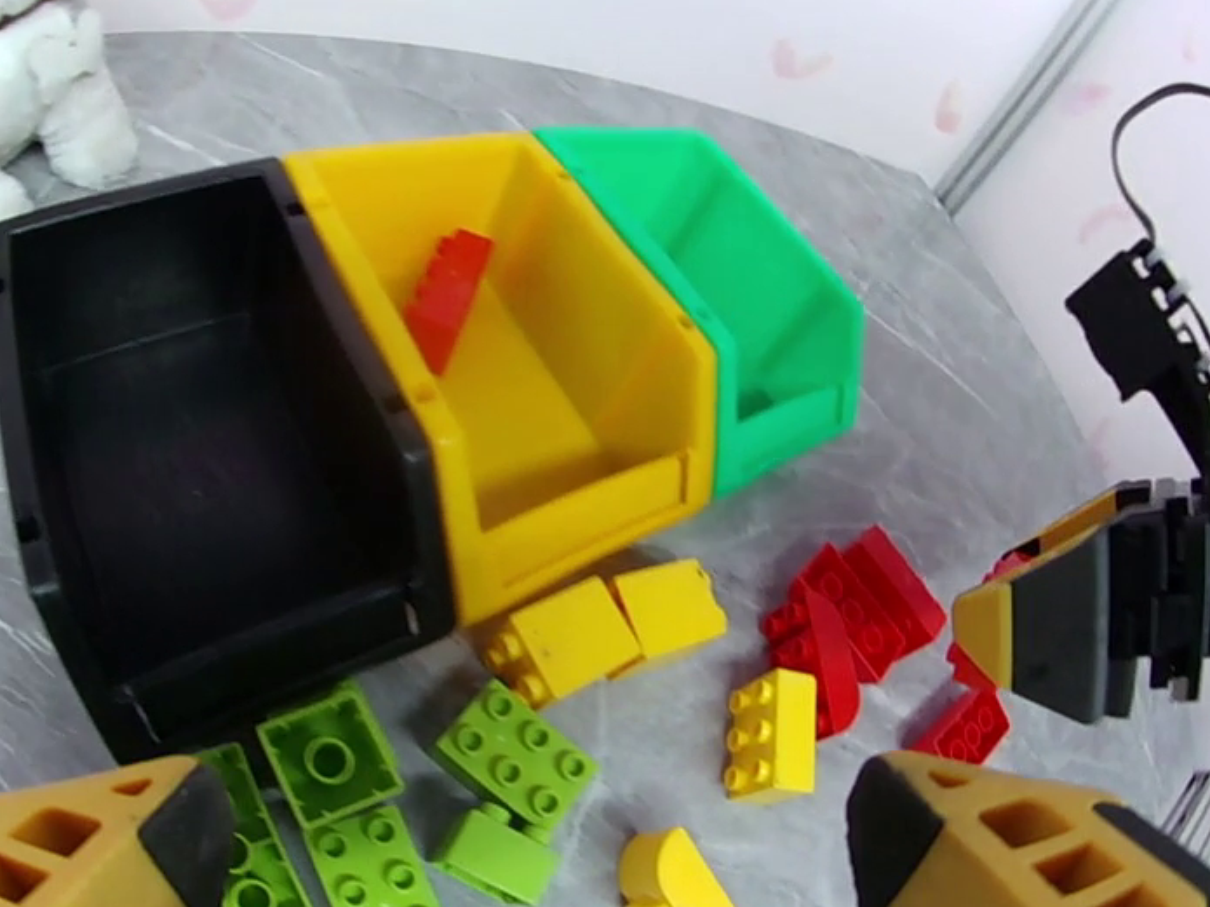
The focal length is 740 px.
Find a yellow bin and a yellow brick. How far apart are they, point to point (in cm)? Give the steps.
Yellow bin: at (566, 420), depth ≈ 32.8 cm
Yellow brick: at (566, 641), depth ≈ 24.0 cm
Offset in the image plane ≈ 7.7 cm
Depth offset = 32.8 − 24.0 = 8.8 cm
Distance = √(offset in the image plane² + depth offset²) = √(7.7² + 8.8²) = 11.7 cm
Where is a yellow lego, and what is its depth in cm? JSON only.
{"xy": [770, 740], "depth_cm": 24.7}
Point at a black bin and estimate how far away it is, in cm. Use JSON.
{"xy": [218, 456], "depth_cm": 26.1}
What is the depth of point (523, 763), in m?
0.222
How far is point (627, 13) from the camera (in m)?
0.497
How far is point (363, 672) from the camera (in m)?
0.218
